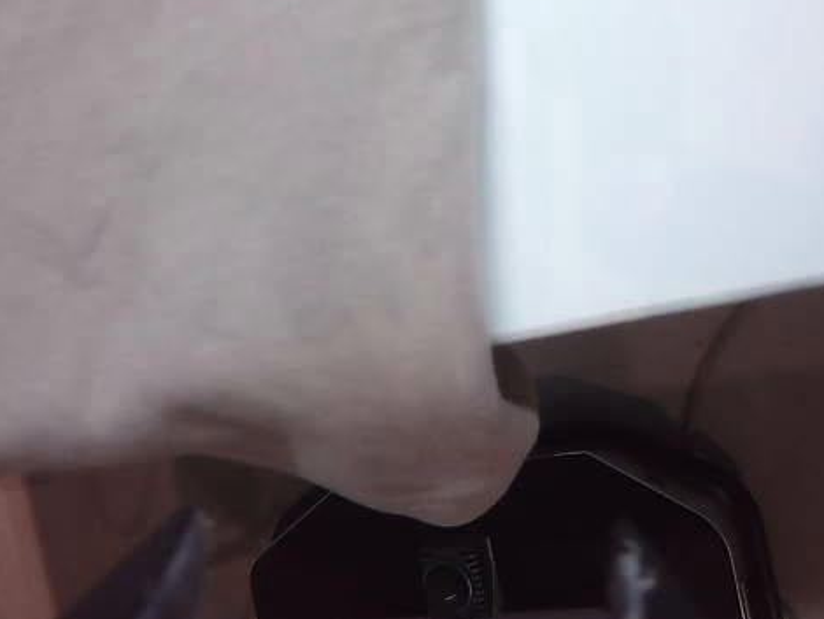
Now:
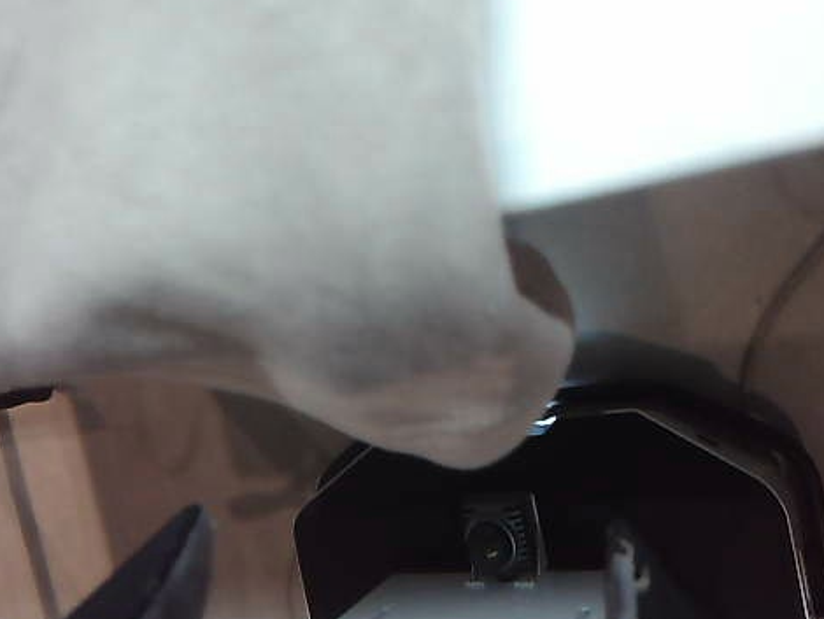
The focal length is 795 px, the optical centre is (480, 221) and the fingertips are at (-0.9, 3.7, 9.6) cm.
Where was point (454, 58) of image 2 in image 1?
[463, 244]
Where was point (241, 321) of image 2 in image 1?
[286, 420]
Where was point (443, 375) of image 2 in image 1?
[440, 457]
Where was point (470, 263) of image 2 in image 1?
[468, 381]
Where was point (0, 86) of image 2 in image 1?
[90, 236]
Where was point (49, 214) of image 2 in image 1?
[132, 338]
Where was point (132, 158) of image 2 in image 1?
[207, 301]
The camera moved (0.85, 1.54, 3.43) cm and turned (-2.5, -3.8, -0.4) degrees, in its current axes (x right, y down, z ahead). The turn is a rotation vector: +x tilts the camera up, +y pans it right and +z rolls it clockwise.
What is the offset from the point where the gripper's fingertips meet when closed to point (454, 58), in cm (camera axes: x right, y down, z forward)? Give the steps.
Match in image 1: (463, 244)
Lens distortion: small
Corrected for the turn = (463, 244) rotated by (2.5, 3.8, 0.4) degrees = (516, 209)
Parallax in y = 209 - 58 = 151 px
Pixels from centre = 209 - 221 = -12 px
Depth = (focal length · move down - pixels from centre · move ahead) / parallax = (795 · 1.54 - (-12) · 3.43) / 151 = (1224.3 - (-41.16)) / 151 = 1265.46 / 151 = 8.4 cm
Right of the camera = (x - centre x) · depth / focal length = (454 - 480) · 8.4 / 795 = -0.3 cm
Down from the camera = (y - centre y) · depth / focal length = (58 - 221) · 8.4 / 795 = -1.7 cm
From the fingertips = (right, down, depth) - fingertips = (-0.3, -1.7, 8.4) - (-0.9, 3.7, 9.6) = (0.6, -5.4, -1.2) cm
Between the fingers? no
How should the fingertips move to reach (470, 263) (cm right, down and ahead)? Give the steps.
Match in image 1: (468, 381)
Lens distortion: small
Corrected for the turn = (468, 381) rotated by (2.5, 3.8, 0.4) degrees = (520, 345)
Parallax in y = 345 - 263 = 82 px
Pixels from centre = 345 - 221 = 124 px
Depth = (focal length · move down - pixels from centre · move ahead) / parallax = (795 · 1.54 - 124 · 3.43) / 82 = (1224.3 - 425.32) / 82 = 798.98 / 82 = 9.7 cm
Right of the camera = (x - centre x) · depth / focal length = (470 - 480) · 9.7 / 795 = -0.1 cm
Down from the camera = (y - centre y) · depth / focal length = (263 - 221) · 9.7 / 795 = 0.5 cm
From the fingertips = (right, down, depth) - fingertips = (-0.1, 0.5, 9.7) - (-0.9, 3.7, 9.6) = (0.8, -3.2, 0.1) cm
Between the fingers? no
